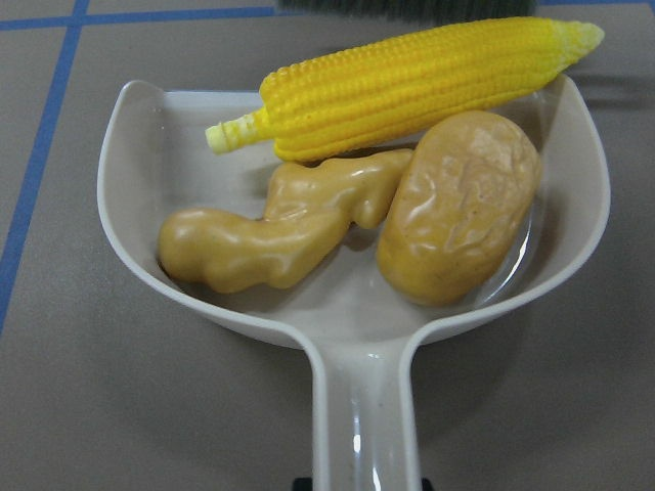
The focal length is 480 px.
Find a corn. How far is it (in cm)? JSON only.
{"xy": [409, 88], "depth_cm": 22.0}
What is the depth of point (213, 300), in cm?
21.6
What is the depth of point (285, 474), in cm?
19.6
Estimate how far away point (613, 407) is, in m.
0.205
